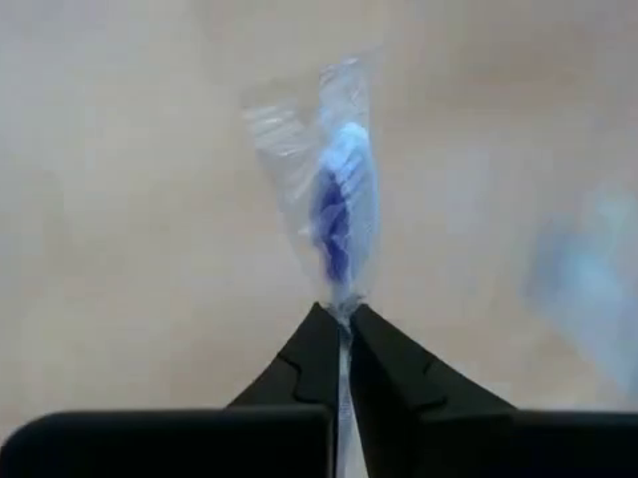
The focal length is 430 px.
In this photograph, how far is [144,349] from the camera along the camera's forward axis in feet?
0.630

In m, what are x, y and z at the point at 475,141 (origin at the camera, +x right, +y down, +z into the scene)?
(0.086, -0.054, 0.242)

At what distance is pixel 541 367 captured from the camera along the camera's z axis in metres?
0.236

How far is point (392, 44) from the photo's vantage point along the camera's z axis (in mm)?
239

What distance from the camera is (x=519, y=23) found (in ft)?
0.848

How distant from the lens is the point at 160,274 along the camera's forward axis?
19.7 cm

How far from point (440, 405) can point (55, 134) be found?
20.7 cm

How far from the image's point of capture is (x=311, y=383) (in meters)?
0.065

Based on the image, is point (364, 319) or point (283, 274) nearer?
point (364, 319)

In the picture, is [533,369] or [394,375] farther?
[533,369]

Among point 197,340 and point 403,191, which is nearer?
point 197,340

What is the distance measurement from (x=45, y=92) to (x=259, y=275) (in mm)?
132

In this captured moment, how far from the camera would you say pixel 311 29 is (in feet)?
0.751

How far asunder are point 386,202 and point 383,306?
0.175 feet

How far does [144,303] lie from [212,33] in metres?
0.138

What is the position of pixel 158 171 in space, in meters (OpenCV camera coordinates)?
(-0.077, -0.032, 0.203)

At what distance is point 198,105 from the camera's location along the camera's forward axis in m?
0.211
